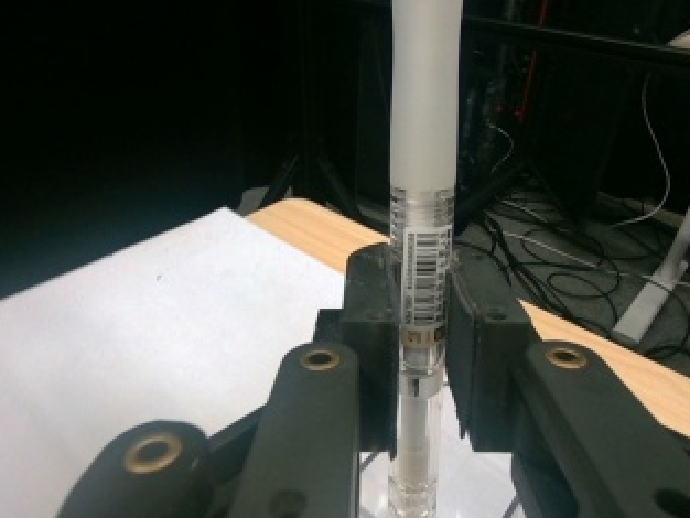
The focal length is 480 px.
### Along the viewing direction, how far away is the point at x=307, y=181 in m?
Its depth is about 1.418 meters.

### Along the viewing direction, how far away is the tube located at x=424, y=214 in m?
Its depth is about 0.089 meters.

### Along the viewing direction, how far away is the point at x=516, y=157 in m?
Its depth is about 1.836 meters.

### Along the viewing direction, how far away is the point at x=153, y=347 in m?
Its depth is about 0.339 meters.

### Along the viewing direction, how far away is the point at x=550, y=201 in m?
Its depth is about 1.850 meters.

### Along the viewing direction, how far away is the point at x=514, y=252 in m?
Its depth is about 1.564 meters.

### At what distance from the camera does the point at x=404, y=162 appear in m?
Roughly 0.087 meters from the viewpoint.

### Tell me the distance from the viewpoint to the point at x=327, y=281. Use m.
Its depth is about 0.400 meters.

